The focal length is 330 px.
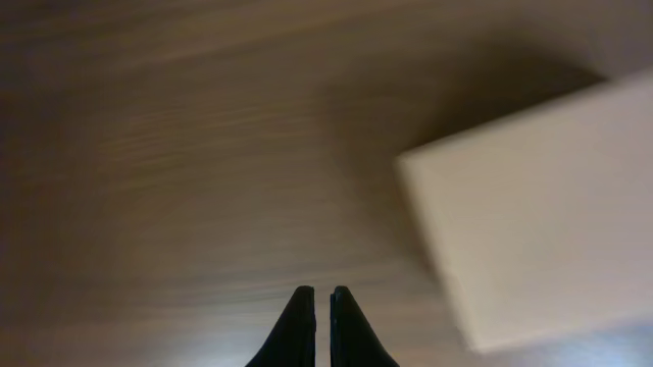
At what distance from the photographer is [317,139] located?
12.99 inches

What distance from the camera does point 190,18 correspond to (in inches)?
13.82

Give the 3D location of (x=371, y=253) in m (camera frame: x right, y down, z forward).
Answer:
(0.043, 0.067, 0.323)

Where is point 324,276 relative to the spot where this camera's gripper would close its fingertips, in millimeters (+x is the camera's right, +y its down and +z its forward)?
(-2, 59, 237)

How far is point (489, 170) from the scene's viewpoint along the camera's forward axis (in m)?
0.208

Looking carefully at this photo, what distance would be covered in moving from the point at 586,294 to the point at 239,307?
299 millimetres

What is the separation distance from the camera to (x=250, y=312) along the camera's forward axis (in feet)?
1.140

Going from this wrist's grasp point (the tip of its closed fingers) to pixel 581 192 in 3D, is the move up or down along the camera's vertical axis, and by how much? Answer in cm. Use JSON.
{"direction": "up", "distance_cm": 2.9}

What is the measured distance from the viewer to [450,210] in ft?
0.698

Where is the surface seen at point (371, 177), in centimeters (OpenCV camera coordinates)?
(4.3, -0.7, 32.1)

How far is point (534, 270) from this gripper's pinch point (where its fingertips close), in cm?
17.0

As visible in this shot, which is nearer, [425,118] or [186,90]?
[425,118]

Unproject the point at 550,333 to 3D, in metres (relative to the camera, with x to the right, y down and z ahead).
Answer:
(0.138, 0.093, 0.203)

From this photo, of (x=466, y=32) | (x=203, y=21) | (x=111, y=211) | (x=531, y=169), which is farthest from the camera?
(x=111, y=211)

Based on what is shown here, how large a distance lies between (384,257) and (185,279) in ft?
0.712

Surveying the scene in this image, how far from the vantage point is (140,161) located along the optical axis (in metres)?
0.367

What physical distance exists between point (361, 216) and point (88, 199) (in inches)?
12.47

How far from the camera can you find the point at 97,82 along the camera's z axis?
374 millimetres

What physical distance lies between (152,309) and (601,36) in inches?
20.29

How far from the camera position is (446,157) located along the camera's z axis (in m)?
0.212

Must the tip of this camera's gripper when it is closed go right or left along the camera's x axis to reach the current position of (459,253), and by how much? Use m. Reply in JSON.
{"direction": "right", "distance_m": 0.086}

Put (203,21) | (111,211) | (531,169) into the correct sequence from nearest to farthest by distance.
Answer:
(531,169)
(203,21)
(111,211)

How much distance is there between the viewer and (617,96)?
0.633ft

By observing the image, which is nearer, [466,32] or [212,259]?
[466,32]

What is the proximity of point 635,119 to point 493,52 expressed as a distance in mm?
137

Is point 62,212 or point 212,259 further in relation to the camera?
point 62,212

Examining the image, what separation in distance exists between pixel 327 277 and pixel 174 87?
25.9 centimetres
